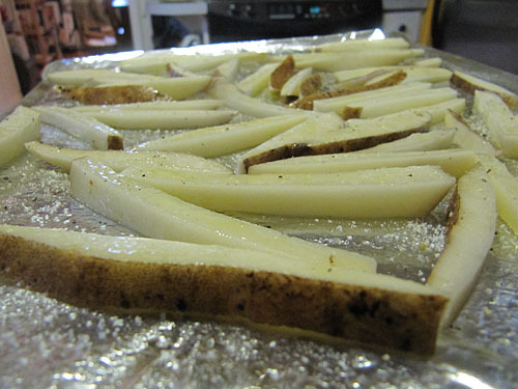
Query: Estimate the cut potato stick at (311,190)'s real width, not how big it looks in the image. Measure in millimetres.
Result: 13
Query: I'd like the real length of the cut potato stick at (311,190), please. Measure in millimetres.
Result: 104
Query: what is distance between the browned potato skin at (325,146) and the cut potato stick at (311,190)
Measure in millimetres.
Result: 35
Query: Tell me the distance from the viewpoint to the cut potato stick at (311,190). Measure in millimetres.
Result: 210
